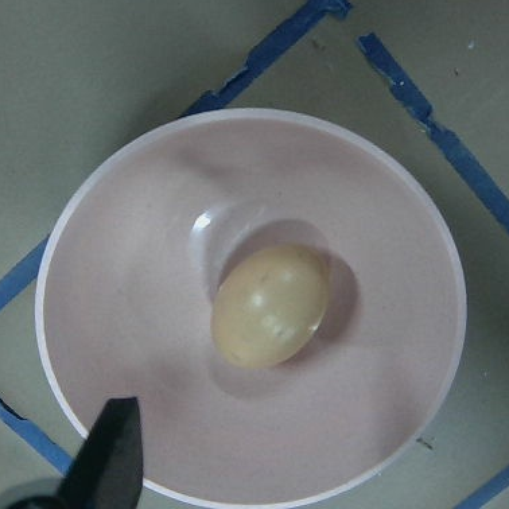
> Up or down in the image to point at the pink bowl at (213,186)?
Go up.
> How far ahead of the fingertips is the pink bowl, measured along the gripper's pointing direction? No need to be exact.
That'd be 0.11 m.
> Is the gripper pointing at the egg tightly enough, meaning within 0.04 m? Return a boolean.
True
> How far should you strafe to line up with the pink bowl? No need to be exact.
Probably 0.04 m left.
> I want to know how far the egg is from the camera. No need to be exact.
Its depth is about 0.24 m.
